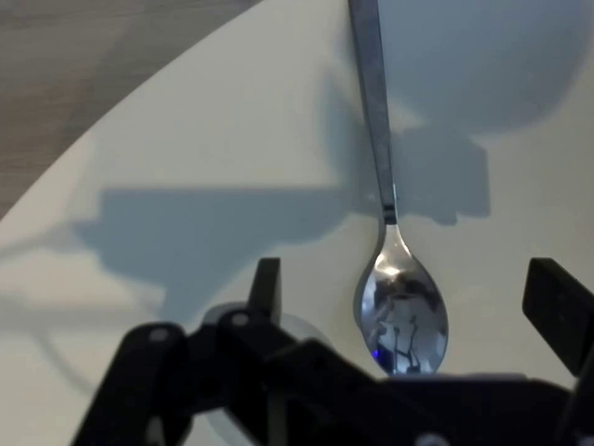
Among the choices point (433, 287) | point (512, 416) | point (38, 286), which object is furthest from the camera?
point (38, 286)

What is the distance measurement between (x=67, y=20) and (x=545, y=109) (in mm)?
1056

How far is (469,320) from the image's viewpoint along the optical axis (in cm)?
21.7

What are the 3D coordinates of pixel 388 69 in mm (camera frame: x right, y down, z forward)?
(45, -75, 218)

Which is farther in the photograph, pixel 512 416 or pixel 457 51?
pixel 457 51

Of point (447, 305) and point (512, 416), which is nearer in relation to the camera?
point (512, 416)

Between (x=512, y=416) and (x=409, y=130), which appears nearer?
(x=512, y=416)

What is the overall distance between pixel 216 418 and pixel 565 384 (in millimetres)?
171

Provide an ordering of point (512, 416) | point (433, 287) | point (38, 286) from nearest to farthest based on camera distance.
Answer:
point (512, 416) < point (433, 287) < point (38, 286)

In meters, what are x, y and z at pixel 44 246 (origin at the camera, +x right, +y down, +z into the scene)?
(-0.127, 0.012, 0.235)

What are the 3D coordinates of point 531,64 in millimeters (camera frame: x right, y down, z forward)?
(112, -76, 212)

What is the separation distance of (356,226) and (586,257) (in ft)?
0.36

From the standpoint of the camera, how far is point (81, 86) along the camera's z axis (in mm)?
992

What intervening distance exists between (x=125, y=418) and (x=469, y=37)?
21.3cm

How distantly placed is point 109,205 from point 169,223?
0.03 m

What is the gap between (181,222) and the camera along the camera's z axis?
0.750ft

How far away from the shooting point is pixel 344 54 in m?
0.22

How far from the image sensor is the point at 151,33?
979 mm

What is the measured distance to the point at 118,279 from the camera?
0.23m

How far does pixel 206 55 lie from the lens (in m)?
0.23

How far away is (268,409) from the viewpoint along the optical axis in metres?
0.10

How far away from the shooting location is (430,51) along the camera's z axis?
0.710ft

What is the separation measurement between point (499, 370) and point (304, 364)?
16.4 centimetres
